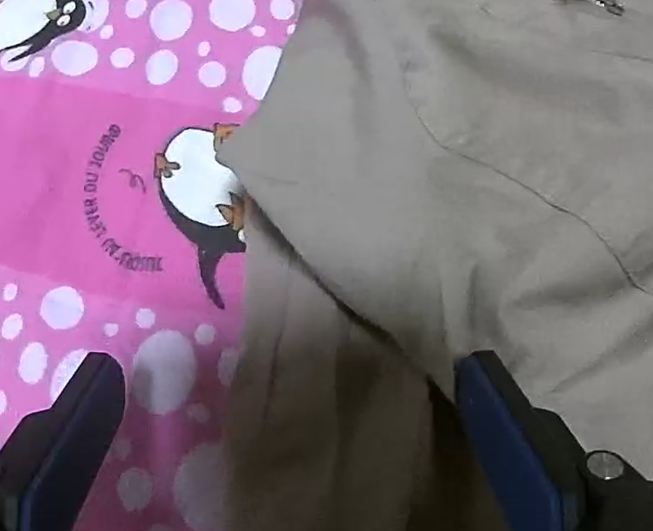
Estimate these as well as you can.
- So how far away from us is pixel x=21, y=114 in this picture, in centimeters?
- 15.9 centimeters.
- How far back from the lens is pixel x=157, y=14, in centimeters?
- 17.8 centimeters.
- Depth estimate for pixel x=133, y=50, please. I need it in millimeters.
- 172 millimeters.
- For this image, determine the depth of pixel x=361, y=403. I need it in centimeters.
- 12.3 centimeters.
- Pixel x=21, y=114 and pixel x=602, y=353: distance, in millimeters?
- 196 millimeters.
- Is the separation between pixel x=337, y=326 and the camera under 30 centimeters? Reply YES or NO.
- YES.
